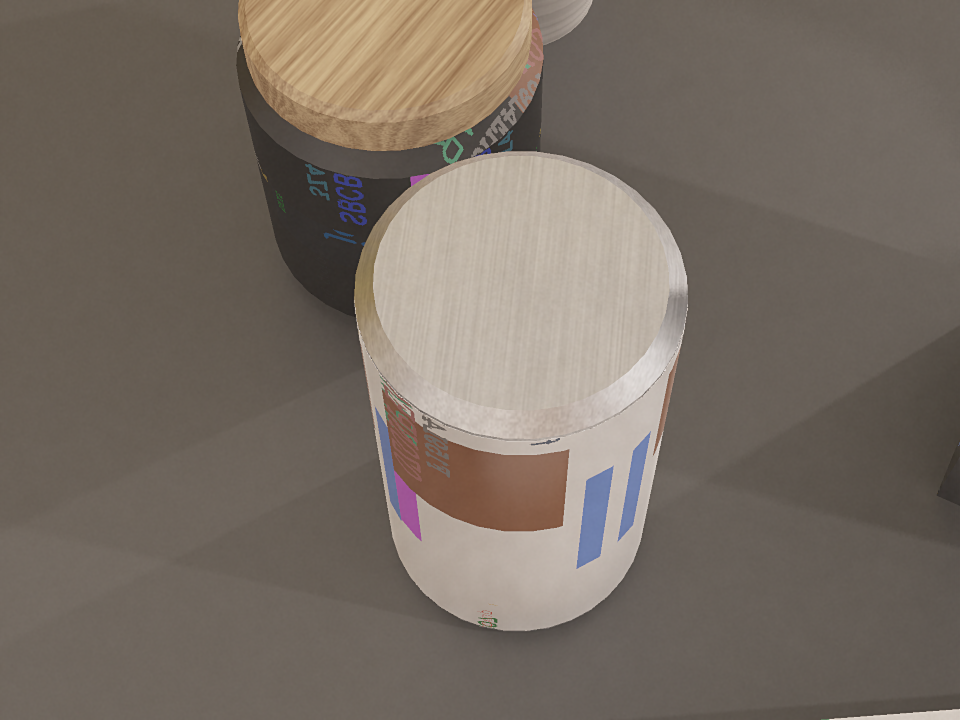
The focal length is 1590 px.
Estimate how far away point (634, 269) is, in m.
0.311
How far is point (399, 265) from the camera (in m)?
0.312
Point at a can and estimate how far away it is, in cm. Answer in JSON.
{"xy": [519, 380], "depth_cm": 29.9}
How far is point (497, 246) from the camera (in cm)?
31.3
